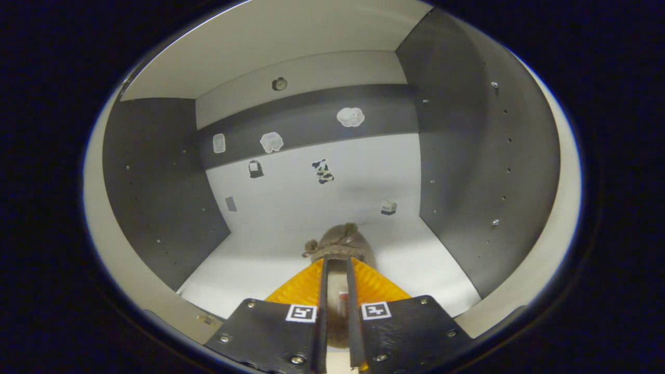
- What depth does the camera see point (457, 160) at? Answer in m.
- Approximately 0.179 meters.
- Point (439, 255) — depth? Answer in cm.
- It's about 22.8 centimeters away.
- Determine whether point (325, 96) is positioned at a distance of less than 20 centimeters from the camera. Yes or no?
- no
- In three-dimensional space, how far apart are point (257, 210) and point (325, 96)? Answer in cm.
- Around 31.7 centimeters.
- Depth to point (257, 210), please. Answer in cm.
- About 36.7 centimeters.
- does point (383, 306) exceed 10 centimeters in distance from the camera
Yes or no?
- no
